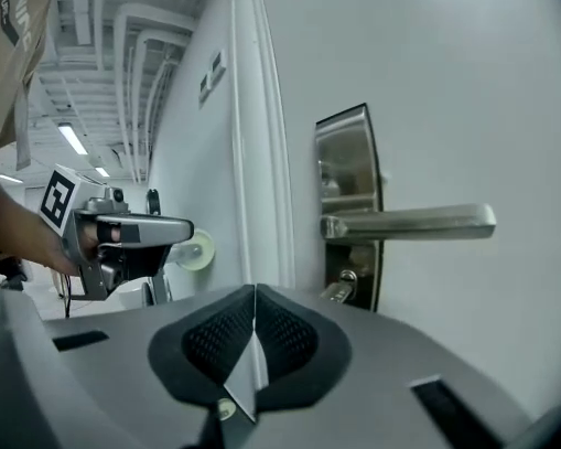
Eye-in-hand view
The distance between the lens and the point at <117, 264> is 14.6 cm.
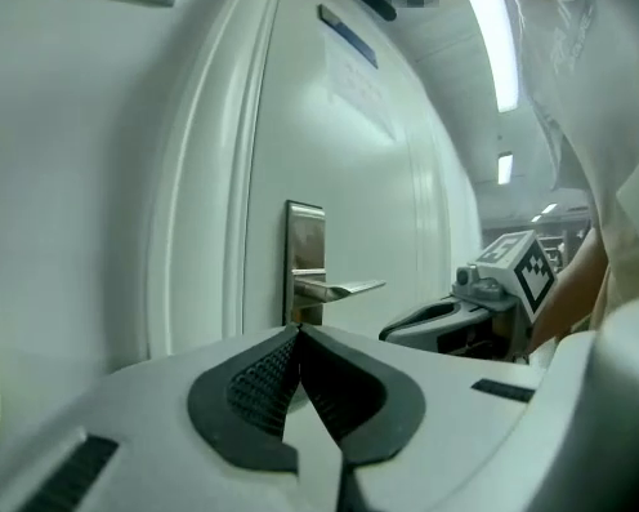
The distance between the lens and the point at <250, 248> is 23.3 cm.
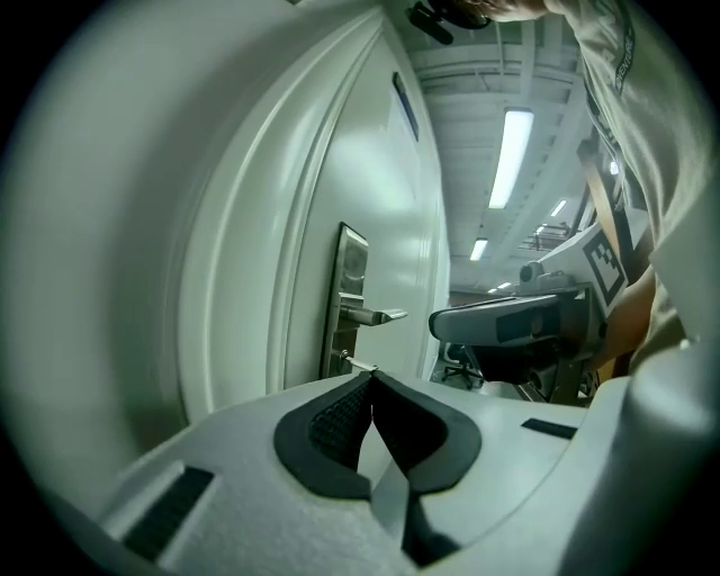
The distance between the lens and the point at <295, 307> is 18.0 cm.
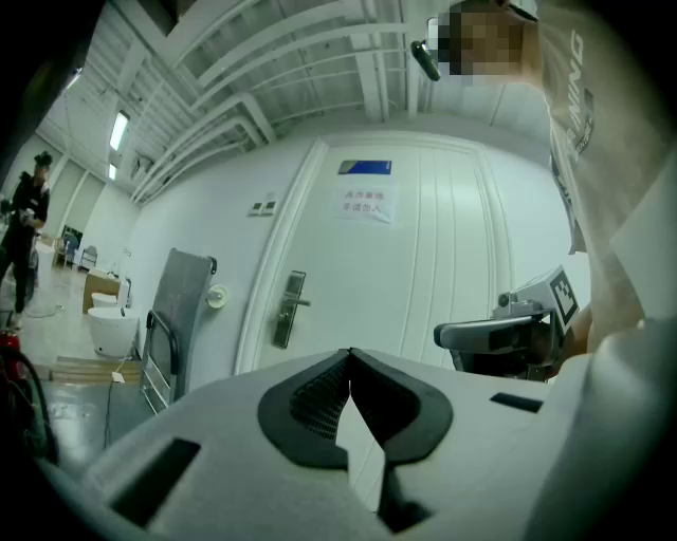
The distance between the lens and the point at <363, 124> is 92.3 cm.
